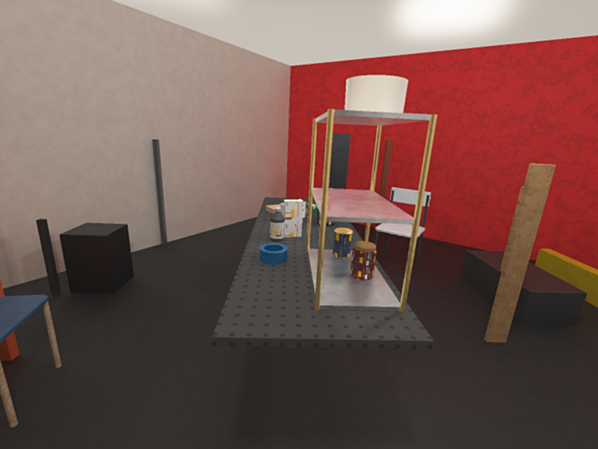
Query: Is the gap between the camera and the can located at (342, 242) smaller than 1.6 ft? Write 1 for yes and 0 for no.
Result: 0
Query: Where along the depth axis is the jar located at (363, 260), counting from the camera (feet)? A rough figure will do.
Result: 3 ft
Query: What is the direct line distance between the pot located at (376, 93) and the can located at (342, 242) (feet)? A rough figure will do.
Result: 2 ft
